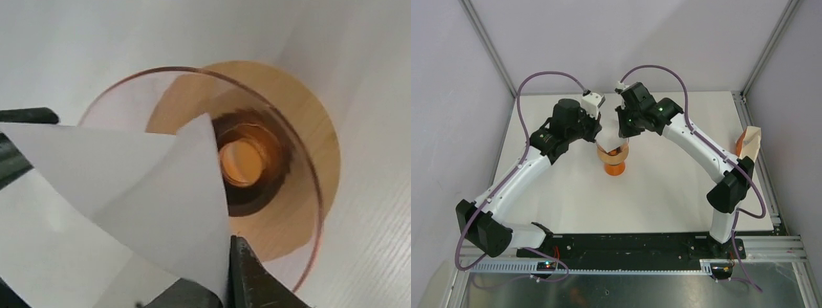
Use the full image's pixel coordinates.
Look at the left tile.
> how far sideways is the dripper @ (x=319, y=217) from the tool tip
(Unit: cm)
Should be 5.7 centimetres right.
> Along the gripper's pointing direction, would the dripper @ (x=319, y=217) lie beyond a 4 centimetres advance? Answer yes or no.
Yes.
